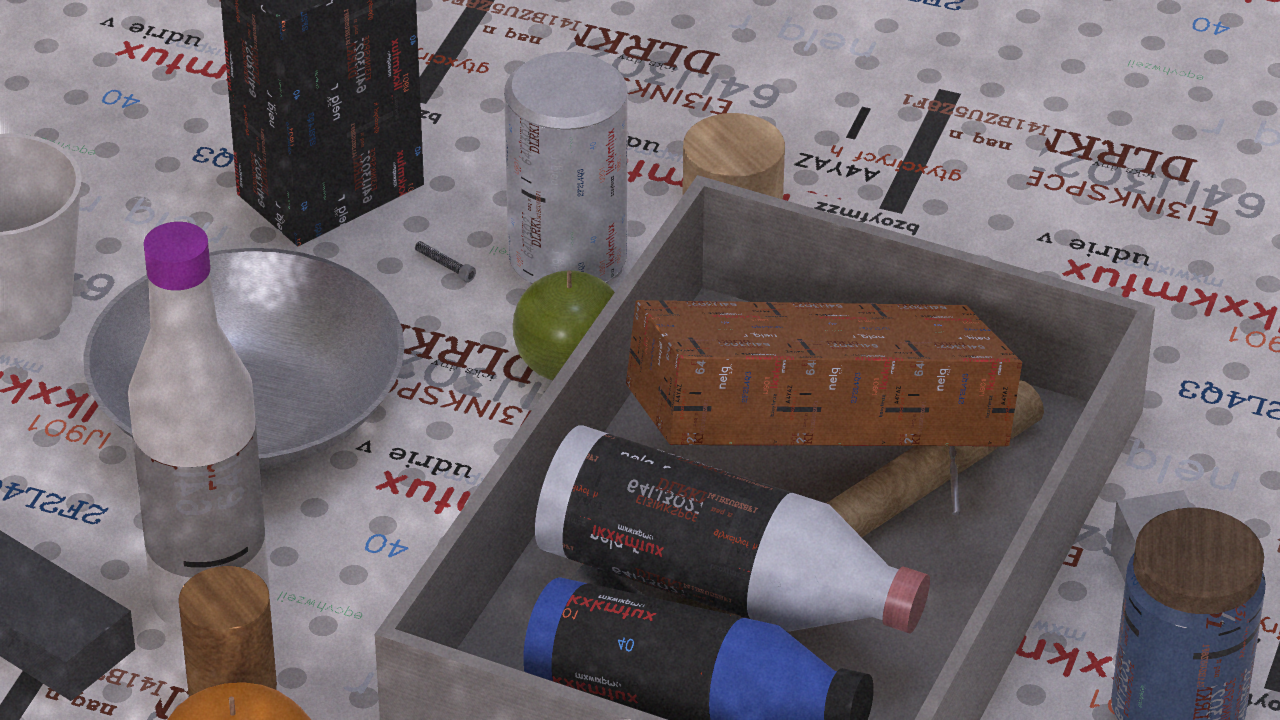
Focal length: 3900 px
Query: How far is the surface at (903, 193) from me, looking through this camera? Use metres.
Result: That's 2.21 meters.
Query: Along the viewing direction, how far away is the bottle located at (192, 428)? Use metres.
Result: Roughly 1.86 meters.
Query: Tell me the distance from the viewpoint to the surface at (1243, 660). Use metres.
Result: 1.86 meters.
Query: Pick the farther one: the surface at (532, 210) or the jar located at (1189, 619).
Result: The surface at (532, 210) sits farther back.
Query: Find the depth of the can located at (566, 166). Use metres.
Result: I'd say 2.08 meters.
Query: Give me the depth of the surface at (395, 24). Use metres.
Result: It's about 2.13 meters away.
Query: Distance of the surface at (558, 125) from camera < 1 meter? Reply YES or NO.
Result: NO
Query: In this picture, how far from the camera is the surface at (952, 611)? Use metres.
Result: About 1.96 meters.
